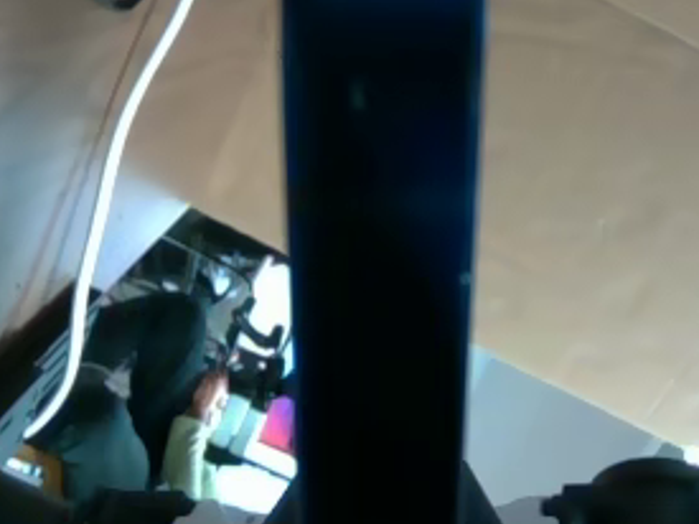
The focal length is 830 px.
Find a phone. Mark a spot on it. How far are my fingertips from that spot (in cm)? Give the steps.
Where the fingertips would meet: at (387, 499), depth ≈ 9.5 cm
Phone: at (382, 184), depth ≈ 4.9 cm
Forward = object depth - fingertip depth = 4.9 - 9.5 = -4.6 cm
Right of the fingertips ≈ 0.0 cm
Down from the fingertips ≈ -3.5 cm
Straight-line distance = √(forward² + right² + down²) = √((-4.6)² + 0.0² + (-3.5)²) = 5.8 cm
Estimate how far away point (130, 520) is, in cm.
41.9
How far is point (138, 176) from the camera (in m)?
0.62
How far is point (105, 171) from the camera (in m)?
0.50
